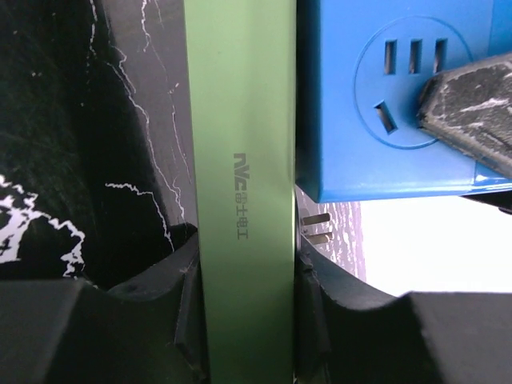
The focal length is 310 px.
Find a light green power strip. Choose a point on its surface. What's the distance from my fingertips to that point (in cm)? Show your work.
Where the fingertips would meet: pixel (253, 235), depth ≈ 14.9 cm
Light green power strip: pixel (241, 40), depth ≈ 8.3 cm
Forward = object depth - fingertip depth = 8.3 - 14.9 = -6.6 cm
Right of the fingertips ≈ -0.2 cm
Down from the fingertips ≈ -6.0 cm
Straight-line distance = sqrt(forward^2 + right^2 + down^2) = sqrt((-6.6)^2 + (-0.2)^2 + (-6.0)^2) = 8.9 cm
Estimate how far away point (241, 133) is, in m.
0.088
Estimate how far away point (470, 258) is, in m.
0.634
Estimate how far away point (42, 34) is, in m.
0.087
